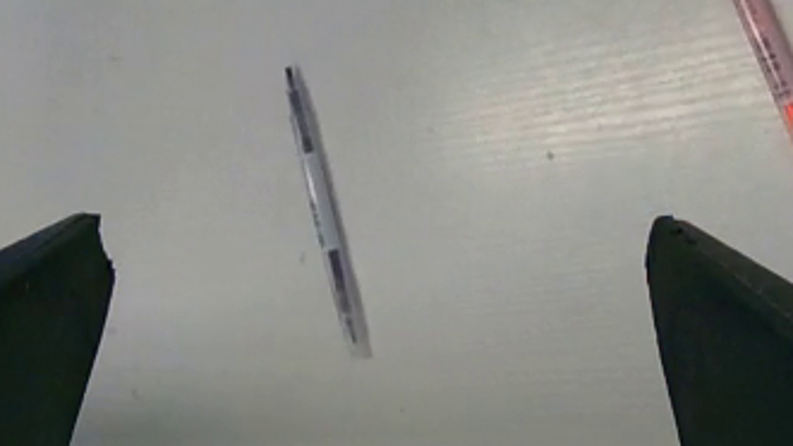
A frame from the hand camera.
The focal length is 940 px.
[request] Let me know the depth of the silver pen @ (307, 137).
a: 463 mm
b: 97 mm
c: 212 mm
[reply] a
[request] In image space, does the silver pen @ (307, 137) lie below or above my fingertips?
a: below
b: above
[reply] b
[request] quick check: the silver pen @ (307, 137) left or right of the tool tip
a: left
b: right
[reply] a
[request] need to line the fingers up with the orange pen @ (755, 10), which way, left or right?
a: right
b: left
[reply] a
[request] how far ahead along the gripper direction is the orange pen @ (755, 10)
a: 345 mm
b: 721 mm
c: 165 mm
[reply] c
